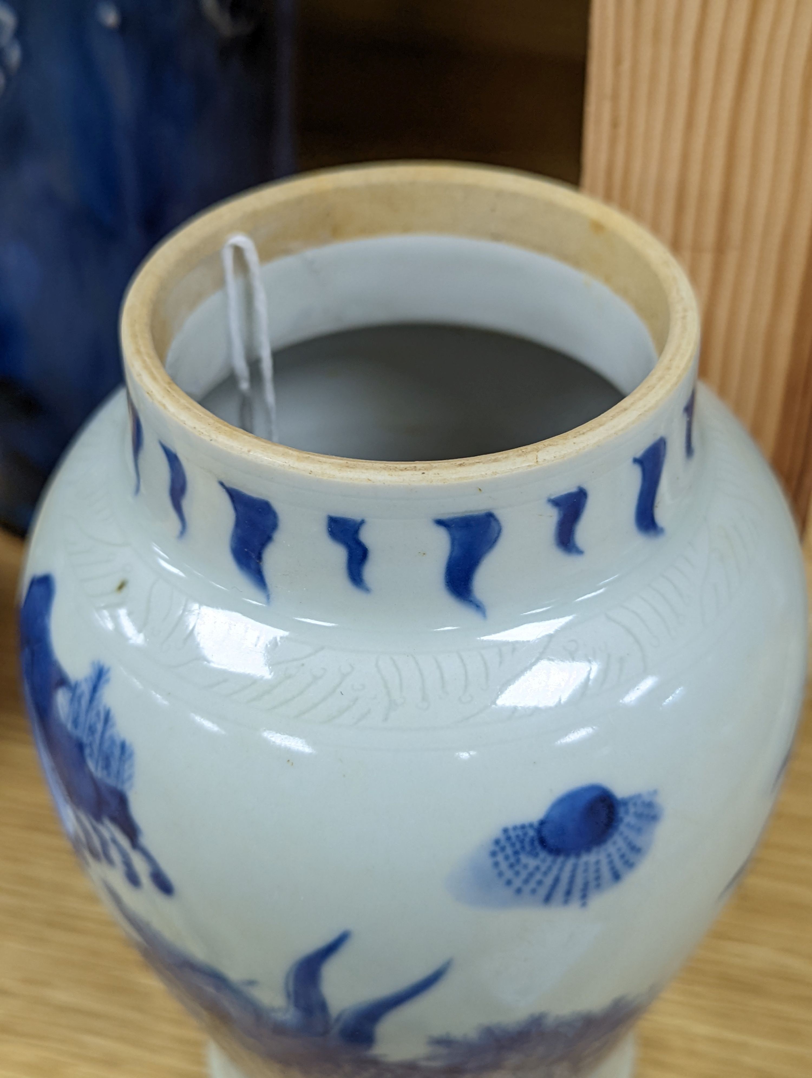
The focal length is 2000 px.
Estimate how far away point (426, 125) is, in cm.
51.6
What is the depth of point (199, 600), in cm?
32.8
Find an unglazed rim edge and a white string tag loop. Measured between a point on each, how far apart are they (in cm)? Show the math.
Unglazed rim edge: pixel (406, 472), depth: about 30.7 cm
White string tag loop: pixel (257, 332), depth: about 37.7 cm
Gap across the image: about 4.0 cm
Depth gap = 37.7 - 30.7 = 7.0 cm
Straight-line distance = sqrt(gap across the image^2 + depth gap^2) = sqrt(4.0^2 + 7.0^2) = 8.1 cm
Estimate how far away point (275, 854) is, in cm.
31.6
